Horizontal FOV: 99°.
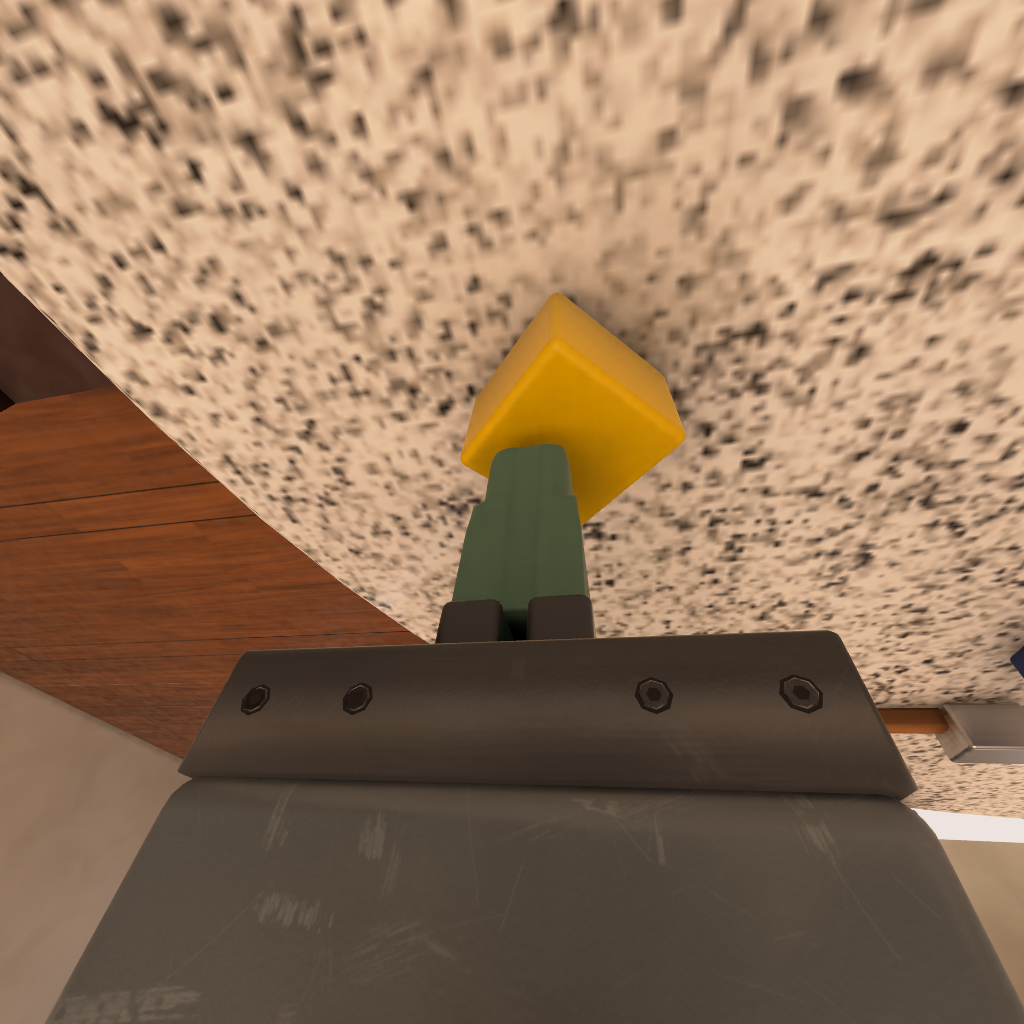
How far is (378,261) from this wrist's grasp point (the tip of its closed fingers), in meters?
0.088

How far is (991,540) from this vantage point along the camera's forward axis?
196 millimetres

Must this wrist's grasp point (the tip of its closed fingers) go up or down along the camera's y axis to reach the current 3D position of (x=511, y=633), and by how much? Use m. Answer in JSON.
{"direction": "down", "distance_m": 0.029}

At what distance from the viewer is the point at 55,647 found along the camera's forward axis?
215.1 centimetres

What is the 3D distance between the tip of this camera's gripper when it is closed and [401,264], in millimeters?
84

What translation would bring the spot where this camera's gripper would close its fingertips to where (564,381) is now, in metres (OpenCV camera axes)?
(0.006, -0.030, -0.015)

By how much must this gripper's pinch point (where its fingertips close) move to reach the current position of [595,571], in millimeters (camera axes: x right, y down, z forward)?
(36, 36, 101)

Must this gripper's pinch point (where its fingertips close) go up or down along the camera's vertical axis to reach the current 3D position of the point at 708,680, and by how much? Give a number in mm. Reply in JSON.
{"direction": "down", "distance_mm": 27}

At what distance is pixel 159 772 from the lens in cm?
320.7

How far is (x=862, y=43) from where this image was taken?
0.319 ft

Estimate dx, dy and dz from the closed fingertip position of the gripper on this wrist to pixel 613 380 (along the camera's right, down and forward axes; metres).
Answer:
(0.019, -0.030, -0.015)

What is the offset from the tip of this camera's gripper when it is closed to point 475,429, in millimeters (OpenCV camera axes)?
(-19, -21, 6)

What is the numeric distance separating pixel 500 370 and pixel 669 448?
0.061 m

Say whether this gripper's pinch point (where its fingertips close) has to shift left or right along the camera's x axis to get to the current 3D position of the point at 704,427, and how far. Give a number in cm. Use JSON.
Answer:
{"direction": "right", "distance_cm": 6.6}

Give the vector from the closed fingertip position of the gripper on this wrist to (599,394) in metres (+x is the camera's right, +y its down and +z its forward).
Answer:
(0.015, -0.027, -0.014)

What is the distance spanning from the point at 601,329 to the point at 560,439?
4.0 cm

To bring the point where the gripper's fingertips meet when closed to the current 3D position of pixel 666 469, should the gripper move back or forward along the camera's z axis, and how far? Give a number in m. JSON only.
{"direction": "forward", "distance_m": 0.051}

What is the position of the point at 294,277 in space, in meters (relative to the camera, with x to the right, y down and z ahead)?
(-0.070, -0.075, 0.141)

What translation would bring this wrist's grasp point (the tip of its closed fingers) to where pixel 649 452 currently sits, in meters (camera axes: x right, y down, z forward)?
(0.033, -0.013, -0.002)
